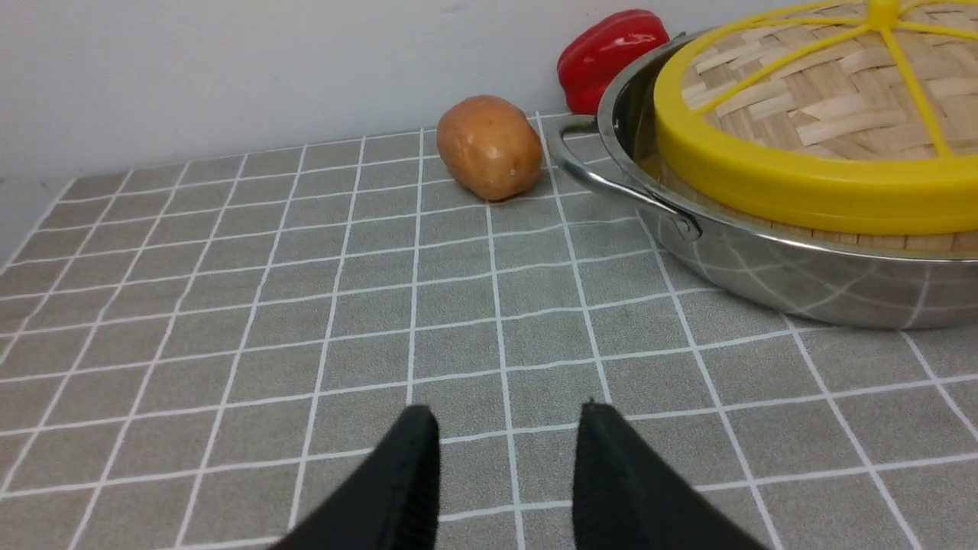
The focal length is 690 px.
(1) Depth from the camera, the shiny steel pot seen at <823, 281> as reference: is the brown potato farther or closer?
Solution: farther
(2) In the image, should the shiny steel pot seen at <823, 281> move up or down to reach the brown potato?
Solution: up
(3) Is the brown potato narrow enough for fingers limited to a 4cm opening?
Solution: no
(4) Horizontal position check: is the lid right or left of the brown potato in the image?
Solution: right
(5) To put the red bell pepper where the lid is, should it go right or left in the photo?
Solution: right
